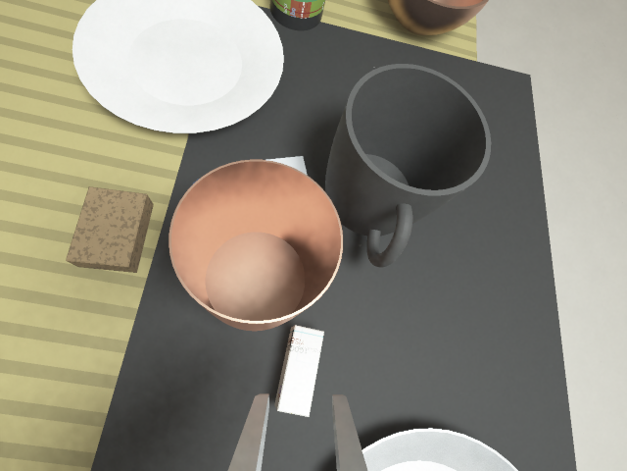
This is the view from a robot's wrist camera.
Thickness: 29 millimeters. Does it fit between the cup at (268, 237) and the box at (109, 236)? yes
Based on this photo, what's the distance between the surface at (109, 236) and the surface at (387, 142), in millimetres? 237 millimeters
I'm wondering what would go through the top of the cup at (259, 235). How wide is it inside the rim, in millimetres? 83 millimeters
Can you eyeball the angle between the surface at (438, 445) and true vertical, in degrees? 52 degrees
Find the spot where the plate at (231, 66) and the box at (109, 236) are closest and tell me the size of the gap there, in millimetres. 57 millimeters
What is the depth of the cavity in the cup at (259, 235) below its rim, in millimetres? 108 millimeters
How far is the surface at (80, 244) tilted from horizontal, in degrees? 0 degrees
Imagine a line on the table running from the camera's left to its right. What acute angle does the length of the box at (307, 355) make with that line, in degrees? 79 degrees
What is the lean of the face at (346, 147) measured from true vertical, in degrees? 0 degrees
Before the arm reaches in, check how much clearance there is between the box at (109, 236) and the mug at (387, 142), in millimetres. 139 millimeters
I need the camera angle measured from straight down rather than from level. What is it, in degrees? 21 degrees
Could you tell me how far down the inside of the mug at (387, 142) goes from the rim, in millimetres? 98 millimeters
